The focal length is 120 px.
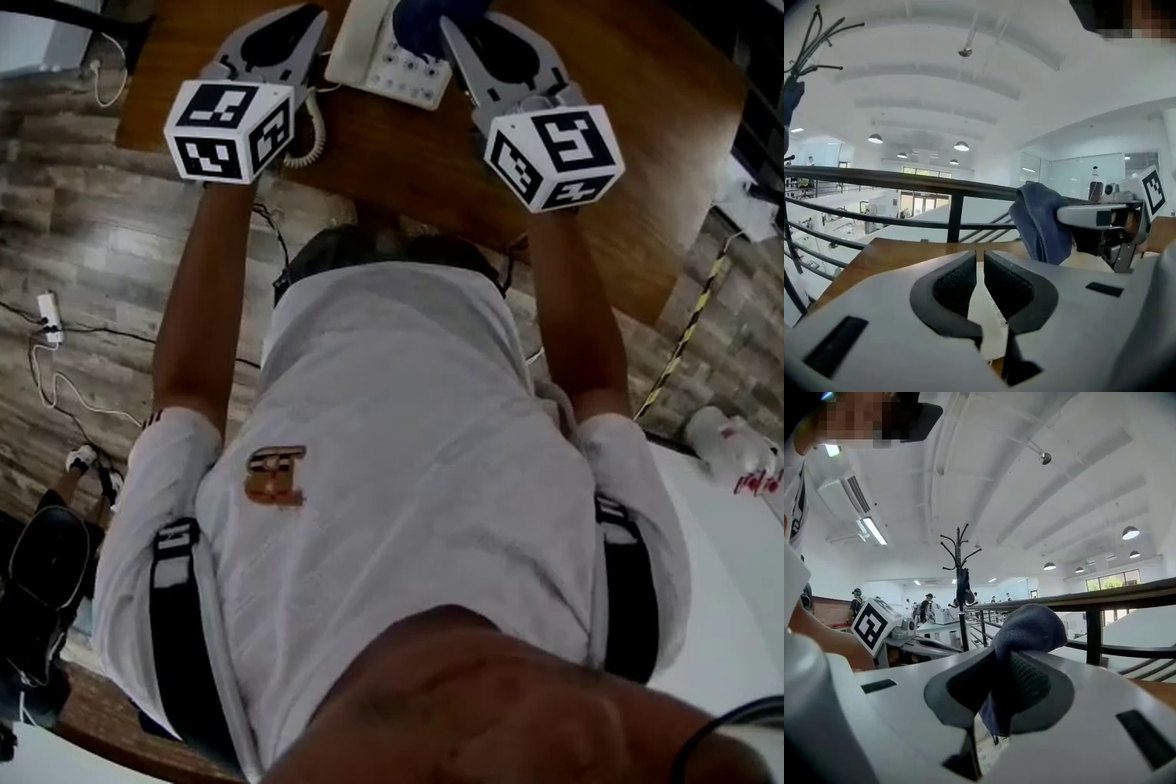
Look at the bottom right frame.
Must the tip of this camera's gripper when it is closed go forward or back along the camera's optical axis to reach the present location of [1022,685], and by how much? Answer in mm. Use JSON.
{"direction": "back", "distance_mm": 30}

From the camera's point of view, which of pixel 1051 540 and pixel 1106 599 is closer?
pixel 1106 599

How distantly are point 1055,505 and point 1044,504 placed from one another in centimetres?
46.1

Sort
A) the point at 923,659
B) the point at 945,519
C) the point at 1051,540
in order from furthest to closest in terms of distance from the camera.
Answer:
the point at 1051,540, the point at 945,519, the point at 923,659

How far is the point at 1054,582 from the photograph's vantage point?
18.988 feet

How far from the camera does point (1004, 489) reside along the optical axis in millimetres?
2750

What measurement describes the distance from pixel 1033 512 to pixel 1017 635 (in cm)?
466.2

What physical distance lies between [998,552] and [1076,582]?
4.97 metres

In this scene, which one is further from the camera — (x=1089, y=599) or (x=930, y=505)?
(x=930, y=505)

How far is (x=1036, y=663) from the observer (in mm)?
67

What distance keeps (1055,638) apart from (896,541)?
583.2 centimetres

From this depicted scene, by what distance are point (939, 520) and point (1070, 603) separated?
14.285ft

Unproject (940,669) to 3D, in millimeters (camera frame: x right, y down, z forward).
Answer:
(-27, 52, 65)

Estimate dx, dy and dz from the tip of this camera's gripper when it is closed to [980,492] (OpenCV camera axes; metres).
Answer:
(-0.072, -2.842, 2.764)

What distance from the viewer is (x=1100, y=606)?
0.28m

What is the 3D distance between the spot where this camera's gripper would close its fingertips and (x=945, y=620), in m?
2.08

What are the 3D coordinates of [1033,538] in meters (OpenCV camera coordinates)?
(2.503, -2.430, 4.959)

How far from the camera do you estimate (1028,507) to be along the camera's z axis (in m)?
3.37

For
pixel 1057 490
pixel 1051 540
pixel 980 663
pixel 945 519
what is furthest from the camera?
pixel 1051 540

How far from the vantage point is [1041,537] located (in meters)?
4.73

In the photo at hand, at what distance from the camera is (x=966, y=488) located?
2685 millimetres

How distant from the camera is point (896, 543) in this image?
170.33 inches

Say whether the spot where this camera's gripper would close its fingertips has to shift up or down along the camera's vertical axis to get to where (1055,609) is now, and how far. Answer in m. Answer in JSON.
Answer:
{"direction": "down", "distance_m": 0.044}

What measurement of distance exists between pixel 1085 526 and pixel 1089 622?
5.68 m

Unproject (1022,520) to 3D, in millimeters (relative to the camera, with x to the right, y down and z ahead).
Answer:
(1530, -2600, 3831)

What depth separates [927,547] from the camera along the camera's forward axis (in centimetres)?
495.0

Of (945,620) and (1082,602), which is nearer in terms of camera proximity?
(1082,602)
